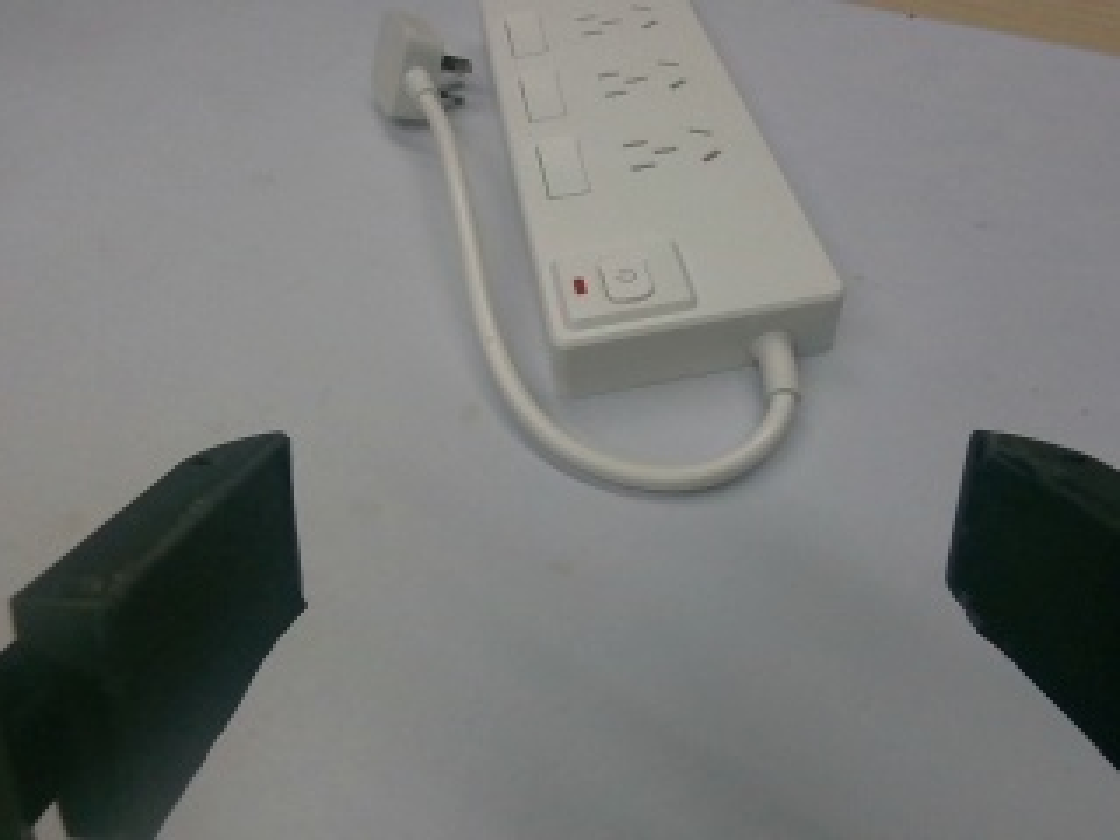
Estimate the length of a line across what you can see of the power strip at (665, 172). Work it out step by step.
Actual span ≈ 8.3 cm
Edge pixels: (523, 204), (766, 151)
Span in pixels = √((766 − 523)² + (204 − 151)²) = 249 px
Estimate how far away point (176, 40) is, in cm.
39.1
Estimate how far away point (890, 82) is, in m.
0.309
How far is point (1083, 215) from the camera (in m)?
0.258
